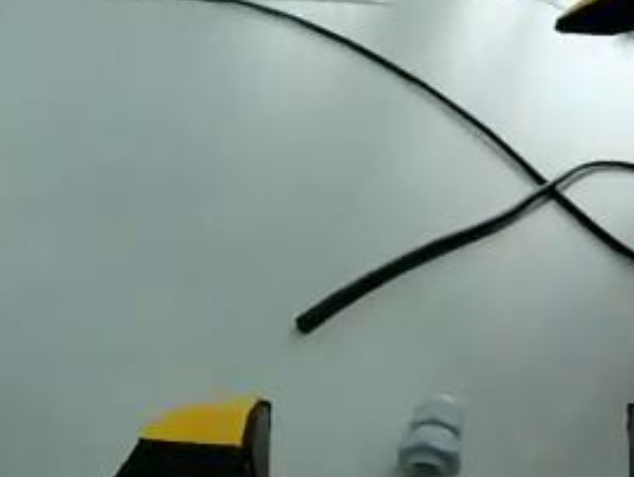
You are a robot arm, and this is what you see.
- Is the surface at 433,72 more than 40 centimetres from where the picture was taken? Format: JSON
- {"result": true}
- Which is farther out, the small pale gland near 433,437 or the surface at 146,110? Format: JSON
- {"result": "surface at 146,110"}
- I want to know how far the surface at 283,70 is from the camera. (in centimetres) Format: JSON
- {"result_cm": 39.8}
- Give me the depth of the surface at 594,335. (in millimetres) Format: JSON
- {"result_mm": 245}
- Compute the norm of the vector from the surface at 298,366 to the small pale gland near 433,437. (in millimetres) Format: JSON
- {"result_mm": 62}
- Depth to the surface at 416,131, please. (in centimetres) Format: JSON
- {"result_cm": 37.2}
